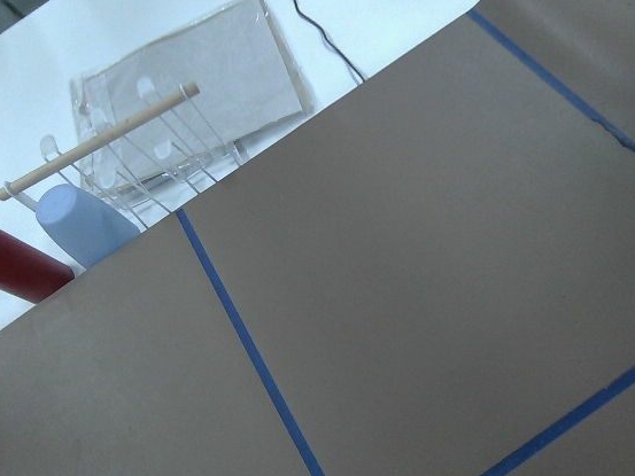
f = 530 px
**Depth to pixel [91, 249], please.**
0.605 metres.

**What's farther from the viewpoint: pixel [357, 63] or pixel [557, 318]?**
Pixel [357, 63].

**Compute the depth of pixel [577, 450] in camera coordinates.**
0.403 metres.

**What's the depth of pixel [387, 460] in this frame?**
0.440 metres.

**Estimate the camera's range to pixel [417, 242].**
0.515 metres.

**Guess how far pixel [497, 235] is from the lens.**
0.494 metres.

